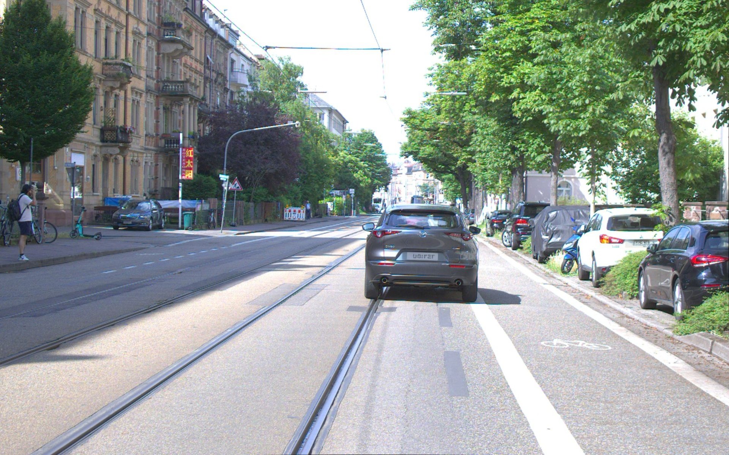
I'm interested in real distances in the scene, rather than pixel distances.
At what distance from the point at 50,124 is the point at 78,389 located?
3893 centimetres

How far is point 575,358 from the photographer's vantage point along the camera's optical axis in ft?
43.7

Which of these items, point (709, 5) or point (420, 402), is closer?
point (420, 402)

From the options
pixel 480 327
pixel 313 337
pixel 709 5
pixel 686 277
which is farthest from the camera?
pixel 709 5

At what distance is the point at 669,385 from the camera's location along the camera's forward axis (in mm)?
11602

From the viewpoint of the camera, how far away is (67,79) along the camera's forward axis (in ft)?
157

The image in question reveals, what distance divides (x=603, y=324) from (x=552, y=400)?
296 inches

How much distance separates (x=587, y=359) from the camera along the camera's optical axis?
43.8ft

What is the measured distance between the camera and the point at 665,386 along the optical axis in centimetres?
1147

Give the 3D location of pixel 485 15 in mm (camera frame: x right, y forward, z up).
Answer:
(4948, 52172, 8257)

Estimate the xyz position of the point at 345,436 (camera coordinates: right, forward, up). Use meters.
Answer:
(-0.11, 8.49, -1.39)

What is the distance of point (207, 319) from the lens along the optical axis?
16.2 metres

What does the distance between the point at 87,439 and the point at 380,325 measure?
27.2 ft

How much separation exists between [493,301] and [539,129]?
25.0 m

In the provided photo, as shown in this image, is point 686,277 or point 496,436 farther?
point 686,277

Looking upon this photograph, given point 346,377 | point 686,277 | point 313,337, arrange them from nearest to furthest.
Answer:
point 346,377
point 313,337
point 686,277

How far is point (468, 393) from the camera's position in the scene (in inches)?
408

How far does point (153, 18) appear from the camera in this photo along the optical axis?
79.9 metres

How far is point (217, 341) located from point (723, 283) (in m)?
7.22

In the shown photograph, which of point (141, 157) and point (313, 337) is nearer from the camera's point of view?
point (313, 337)

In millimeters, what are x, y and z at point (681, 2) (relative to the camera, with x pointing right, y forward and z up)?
(5246, 21387, 3608)

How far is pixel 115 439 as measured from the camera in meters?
8.28

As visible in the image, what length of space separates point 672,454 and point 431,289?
12.3 meters
